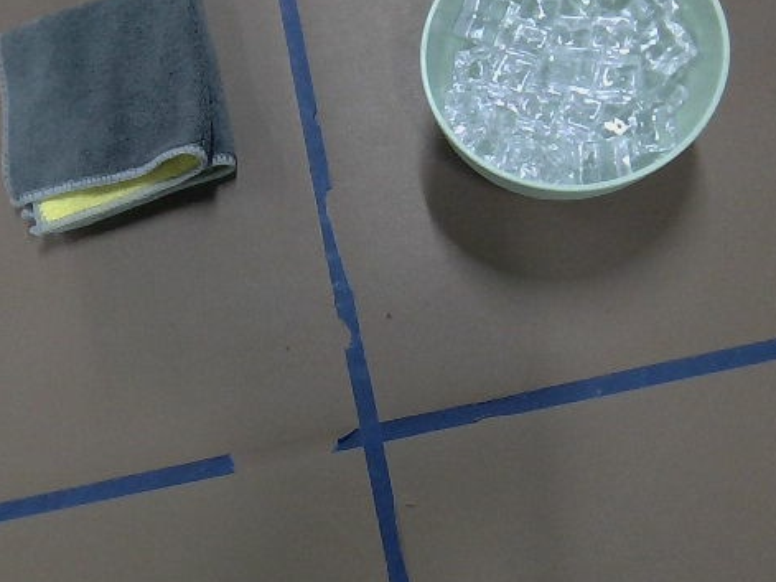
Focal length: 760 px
With the gripper camera fixed, should the grey cloth seen at column 111, row 86 be shifted right or left to centre it horizontally?
Answer:
right
Is the grey cloth seen at column 111, row 86 narrow enough for the robot's fingers, which open to 0.19 meters?
Answer:
yes
